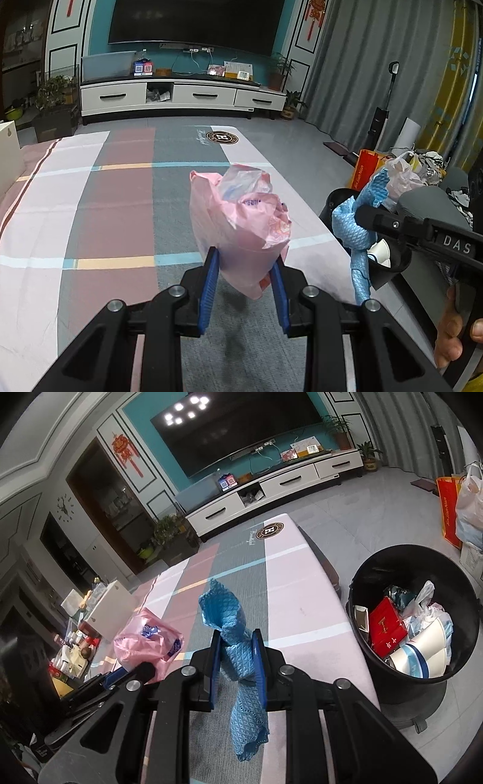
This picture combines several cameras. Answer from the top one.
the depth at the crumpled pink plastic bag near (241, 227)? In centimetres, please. roughly 9.6 centimetres
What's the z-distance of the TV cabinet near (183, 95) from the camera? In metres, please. roughly 1.660 metres
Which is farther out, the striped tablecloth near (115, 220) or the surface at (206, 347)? the striped tablecloth near (115, 220)
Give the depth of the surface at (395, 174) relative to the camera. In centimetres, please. roughly 82.9 centimetres
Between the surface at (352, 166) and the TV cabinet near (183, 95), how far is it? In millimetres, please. roughly 1699 millimetres
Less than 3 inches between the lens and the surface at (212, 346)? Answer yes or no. no
